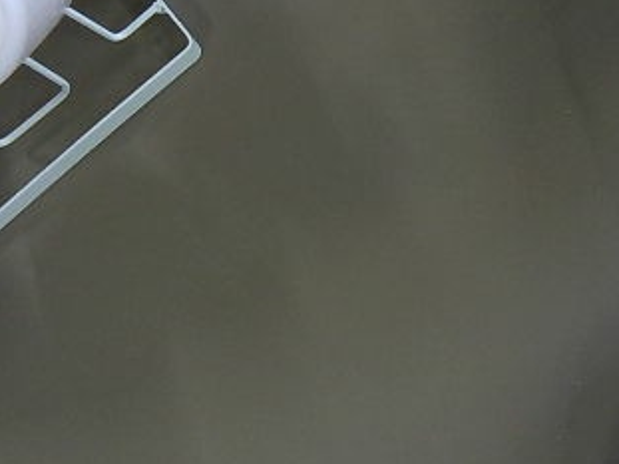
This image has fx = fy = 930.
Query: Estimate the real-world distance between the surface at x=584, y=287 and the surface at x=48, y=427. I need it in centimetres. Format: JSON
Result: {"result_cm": 24.6}
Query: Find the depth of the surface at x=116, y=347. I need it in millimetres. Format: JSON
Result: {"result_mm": 425}
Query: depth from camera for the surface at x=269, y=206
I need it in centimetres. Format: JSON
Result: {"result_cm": 42.1}
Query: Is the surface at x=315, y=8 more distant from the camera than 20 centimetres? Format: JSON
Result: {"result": true}
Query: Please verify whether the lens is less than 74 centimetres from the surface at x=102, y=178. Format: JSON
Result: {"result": true}
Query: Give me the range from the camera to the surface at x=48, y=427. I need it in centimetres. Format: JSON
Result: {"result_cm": 42.6}
